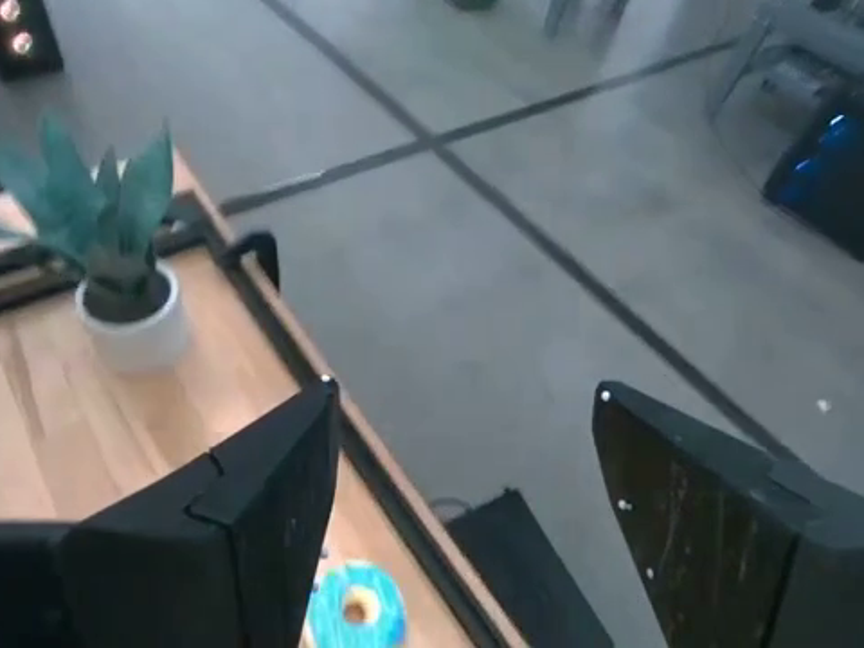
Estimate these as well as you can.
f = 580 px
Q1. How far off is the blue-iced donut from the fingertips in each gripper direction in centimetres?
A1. Left 5.1 cm / down 32.7 cm / forward 25.1 cm

